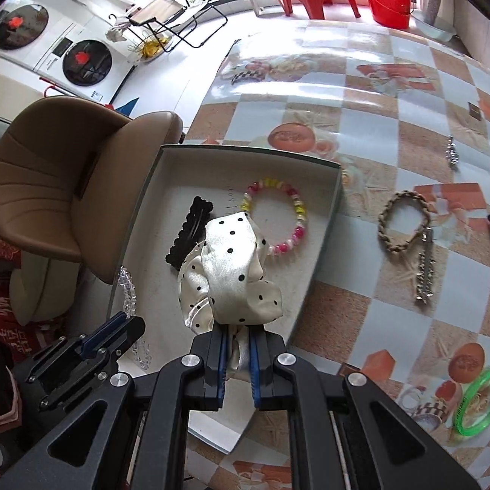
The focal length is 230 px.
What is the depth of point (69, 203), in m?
0.671
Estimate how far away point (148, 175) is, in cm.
25.5
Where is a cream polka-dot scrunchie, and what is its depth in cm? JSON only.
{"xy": [235, 271], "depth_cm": 9.8}
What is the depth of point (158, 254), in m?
0.270
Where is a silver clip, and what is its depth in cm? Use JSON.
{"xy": [427, 271], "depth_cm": 15.0}
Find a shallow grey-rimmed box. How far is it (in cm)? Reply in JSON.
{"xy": [333, 211], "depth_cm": 17.1}
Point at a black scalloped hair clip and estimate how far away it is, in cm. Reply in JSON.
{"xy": [191, 226], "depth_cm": 24.7}
